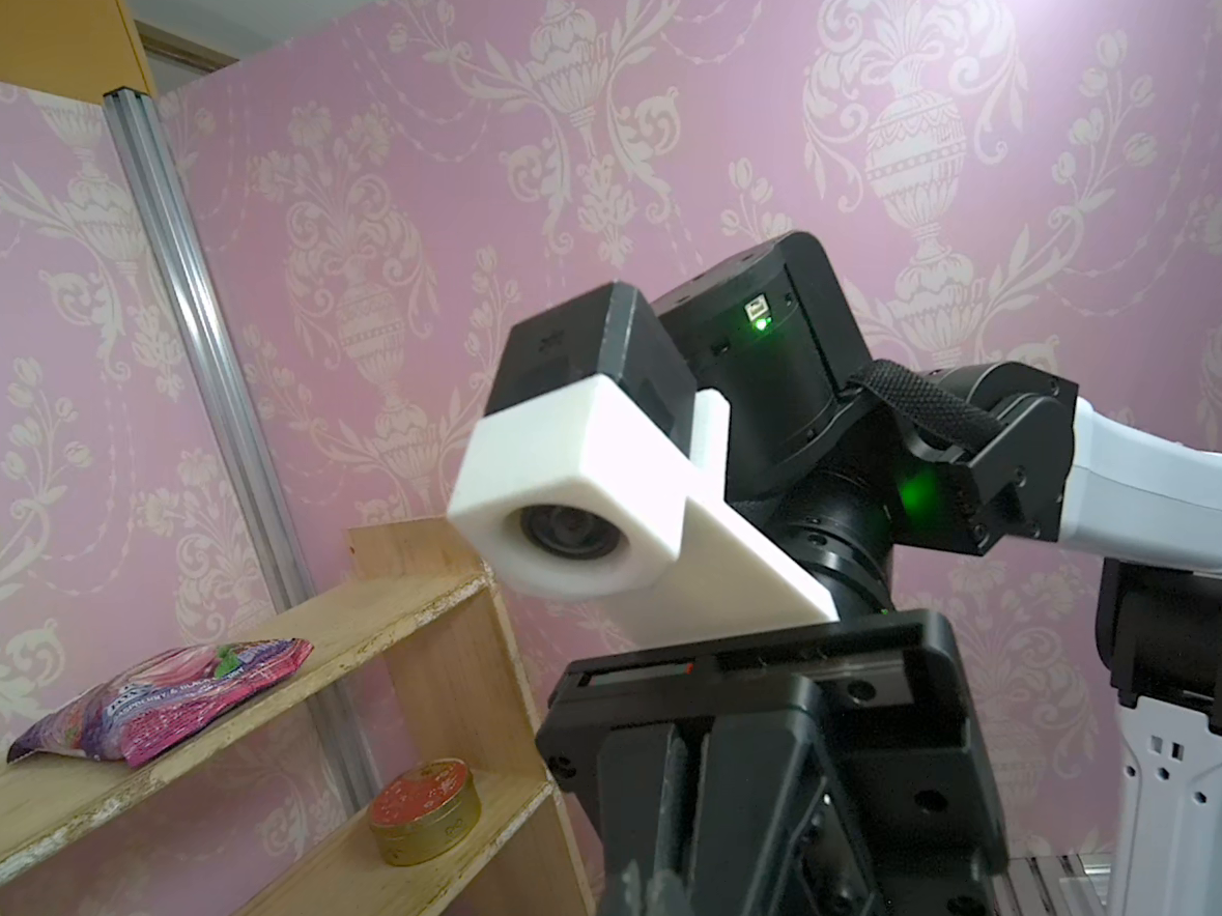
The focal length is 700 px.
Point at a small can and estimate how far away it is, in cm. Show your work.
Position in the image: (429, 805)
Edge pixels: (409, 770), (440, 853)
Size in the image = √((440 − 409)² + (853 − 770)²) = 89 px
True size ≈ 8.6 cm
Distance from the camera = focal length × true size ÷ size in the image = 700 × 8.6 ÷ 89 = 67.6 cm
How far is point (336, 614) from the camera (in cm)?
63.5
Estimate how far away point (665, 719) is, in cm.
15.7
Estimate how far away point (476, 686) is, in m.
0.71
